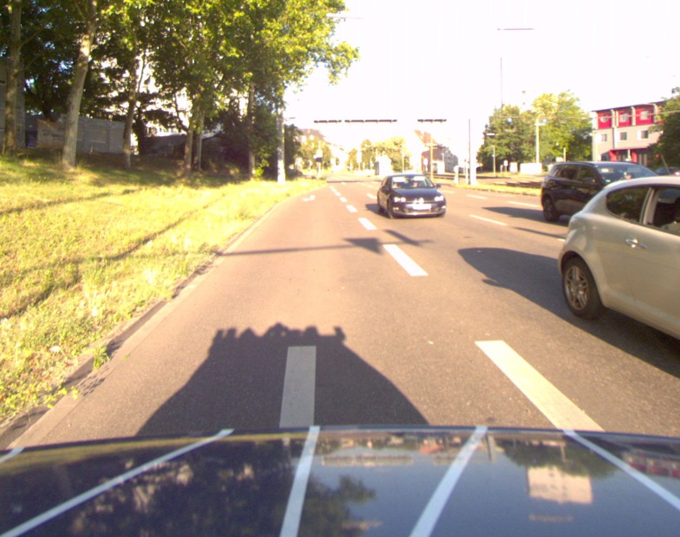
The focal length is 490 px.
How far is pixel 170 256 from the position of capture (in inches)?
349

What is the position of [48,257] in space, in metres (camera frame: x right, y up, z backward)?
(-4.97, 0.19, -8.23)

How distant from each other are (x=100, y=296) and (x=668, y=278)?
6338 millimetres

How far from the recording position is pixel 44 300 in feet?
20.1

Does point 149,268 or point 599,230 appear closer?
point 599,230

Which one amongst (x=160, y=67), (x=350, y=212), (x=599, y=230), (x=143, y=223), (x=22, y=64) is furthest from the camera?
(x=160, y=67)

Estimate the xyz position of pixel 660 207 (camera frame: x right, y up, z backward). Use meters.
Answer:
(2.67, 0.53, -4.26)

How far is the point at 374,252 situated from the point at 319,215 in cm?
853

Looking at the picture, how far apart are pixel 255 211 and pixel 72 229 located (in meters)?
8.39

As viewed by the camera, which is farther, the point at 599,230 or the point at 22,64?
the point at 22,64

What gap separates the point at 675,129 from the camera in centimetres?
5813

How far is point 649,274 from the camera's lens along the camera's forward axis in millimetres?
4057

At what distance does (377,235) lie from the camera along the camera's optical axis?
42.2 ft

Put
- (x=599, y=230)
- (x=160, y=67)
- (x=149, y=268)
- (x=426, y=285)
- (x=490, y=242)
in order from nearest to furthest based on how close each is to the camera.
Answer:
(x=599, y=230) < (x=426, y=285) < (x=149, y=268) < (x=490, y=242) < (x=160, y=67)

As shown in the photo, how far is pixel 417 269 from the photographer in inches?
335

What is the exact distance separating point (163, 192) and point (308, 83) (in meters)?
11.5

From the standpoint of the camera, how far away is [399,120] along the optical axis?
4077cm

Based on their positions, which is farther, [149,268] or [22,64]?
[22,64]

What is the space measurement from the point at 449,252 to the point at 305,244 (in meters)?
3.33

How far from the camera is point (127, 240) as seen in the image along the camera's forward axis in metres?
10.9

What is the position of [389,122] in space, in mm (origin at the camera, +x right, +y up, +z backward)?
(4121, 12350, -40760)

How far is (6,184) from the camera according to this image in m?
13.6

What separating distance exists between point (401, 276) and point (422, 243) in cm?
345
